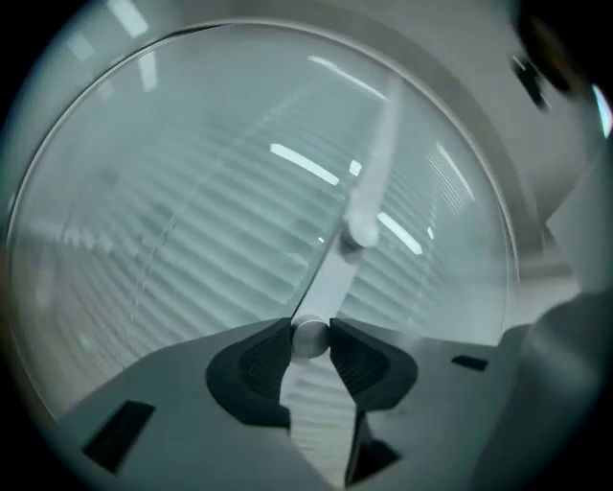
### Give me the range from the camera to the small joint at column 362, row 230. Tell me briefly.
I'd say 11.6 centimeters.

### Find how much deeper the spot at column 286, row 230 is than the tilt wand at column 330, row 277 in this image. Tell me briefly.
Approximately 4.4 centimeters.

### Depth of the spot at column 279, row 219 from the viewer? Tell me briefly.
Looks like 16.2 centimeters.

